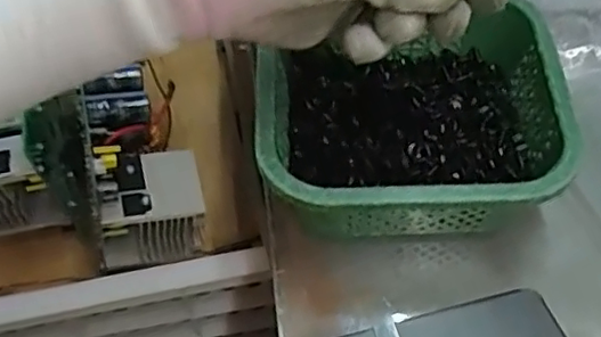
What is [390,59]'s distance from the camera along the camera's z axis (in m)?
0.450

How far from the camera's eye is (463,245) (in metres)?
0.397

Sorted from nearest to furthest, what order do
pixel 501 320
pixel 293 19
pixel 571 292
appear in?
pixel 293 19
pixel 501 320
pixel 571 292

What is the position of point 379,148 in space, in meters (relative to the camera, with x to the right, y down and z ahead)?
(0.047, -0.012, 0.406)

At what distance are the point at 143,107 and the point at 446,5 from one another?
0.264m

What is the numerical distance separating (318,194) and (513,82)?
168mm

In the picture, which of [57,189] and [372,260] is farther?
[57,189]

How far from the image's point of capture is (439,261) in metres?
0.392

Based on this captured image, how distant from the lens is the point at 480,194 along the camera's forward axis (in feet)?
1.109

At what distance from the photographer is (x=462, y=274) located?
1.259 ft

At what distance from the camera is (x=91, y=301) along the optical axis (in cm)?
48.2

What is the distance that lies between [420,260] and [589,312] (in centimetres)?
9.7

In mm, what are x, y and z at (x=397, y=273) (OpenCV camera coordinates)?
(56, 61, 392)

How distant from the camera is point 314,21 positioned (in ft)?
1.001

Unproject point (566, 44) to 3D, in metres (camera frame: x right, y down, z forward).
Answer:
(0.186, -0.087, 0.478)

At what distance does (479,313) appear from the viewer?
343 mm

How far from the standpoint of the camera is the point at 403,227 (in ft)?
1.278

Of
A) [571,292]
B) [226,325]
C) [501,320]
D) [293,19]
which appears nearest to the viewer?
[293,19]

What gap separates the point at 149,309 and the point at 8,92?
0.856 feet

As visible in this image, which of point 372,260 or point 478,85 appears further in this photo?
point 478,85

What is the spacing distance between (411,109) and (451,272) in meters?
0.108

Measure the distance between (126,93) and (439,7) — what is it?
270 mm

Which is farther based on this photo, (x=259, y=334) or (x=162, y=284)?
(x=259, y=334)
